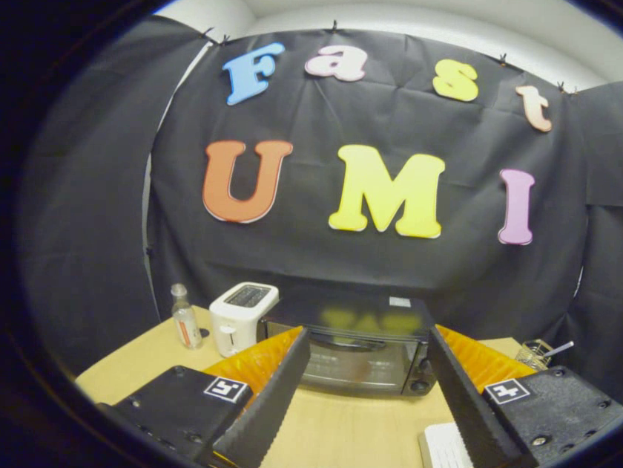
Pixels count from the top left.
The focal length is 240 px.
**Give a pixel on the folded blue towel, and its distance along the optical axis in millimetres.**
No folded blue towel in this image

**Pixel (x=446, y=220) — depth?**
Approx. 651 mm

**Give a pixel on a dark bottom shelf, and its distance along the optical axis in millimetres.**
Not in the image

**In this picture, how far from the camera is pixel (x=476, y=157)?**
Approx. 628 mm

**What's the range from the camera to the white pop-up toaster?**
Approx. 457 mm

